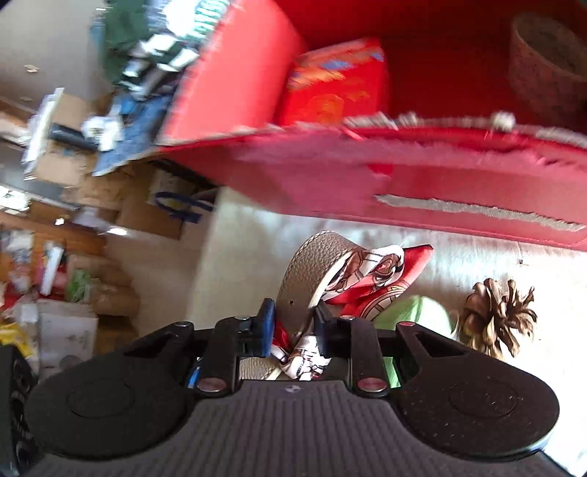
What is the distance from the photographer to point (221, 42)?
0.540 feet

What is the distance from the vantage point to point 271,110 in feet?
0.745

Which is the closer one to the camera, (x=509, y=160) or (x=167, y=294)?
(x=509, y=160)

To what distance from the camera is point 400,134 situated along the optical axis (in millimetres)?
80

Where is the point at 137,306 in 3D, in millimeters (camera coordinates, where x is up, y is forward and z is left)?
(-471, 1659, 1132)

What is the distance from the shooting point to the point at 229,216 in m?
0.276

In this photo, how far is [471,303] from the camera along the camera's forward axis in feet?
0.438

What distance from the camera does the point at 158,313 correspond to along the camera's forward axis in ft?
4.943

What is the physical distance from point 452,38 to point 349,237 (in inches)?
8.50

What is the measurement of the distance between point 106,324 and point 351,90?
6.598 ft

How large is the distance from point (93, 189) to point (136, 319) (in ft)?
3.647

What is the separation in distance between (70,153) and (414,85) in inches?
44.01

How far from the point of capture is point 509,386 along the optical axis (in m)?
0.045

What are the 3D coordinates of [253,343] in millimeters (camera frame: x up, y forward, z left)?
(-35, 88, 15)

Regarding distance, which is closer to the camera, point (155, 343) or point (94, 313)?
point (155, 343)

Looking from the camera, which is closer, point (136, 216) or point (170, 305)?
point (136, 216)

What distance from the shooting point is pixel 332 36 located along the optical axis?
215mm
